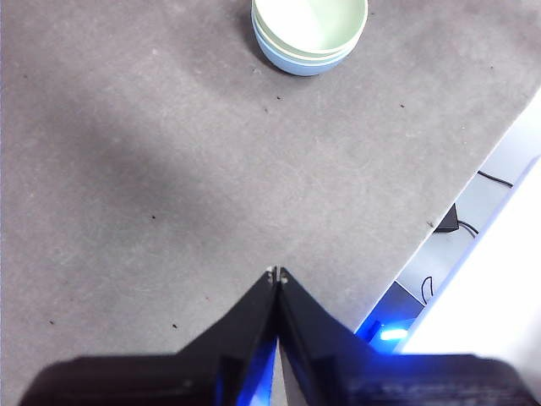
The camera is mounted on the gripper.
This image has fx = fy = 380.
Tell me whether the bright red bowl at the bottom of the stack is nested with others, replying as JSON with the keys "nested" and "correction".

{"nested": true, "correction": "The bottom bowl is blue, not red."}

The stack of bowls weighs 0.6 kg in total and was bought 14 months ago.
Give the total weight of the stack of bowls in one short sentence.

The stack of bowls weighs 0.6 kg.

Give the 3D distance separating the spot at pixel x=360, y=162 and the stacked bowls at x=310, y=35. I need it in inches.

About 7.5 inches.

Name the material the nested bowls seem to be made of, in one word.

Plastic

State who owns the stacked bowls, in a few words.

Can't tell from the photo.

